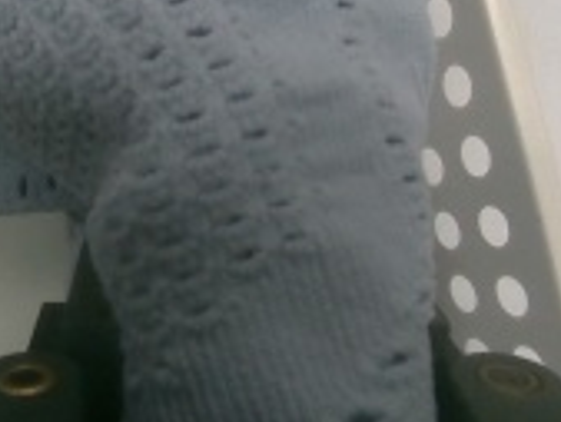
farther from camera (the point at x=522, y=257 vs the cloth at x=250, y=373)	point at x=522, y=257
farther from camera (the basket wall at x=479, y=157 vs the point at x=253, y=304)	basket wall at x=479, y=157
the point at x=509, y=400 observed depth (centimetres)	7.6
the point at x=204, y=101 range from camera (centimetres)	7.2
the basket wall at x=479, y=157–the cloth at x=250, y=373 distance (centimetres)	10.1
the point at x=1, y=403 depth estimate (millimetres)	66
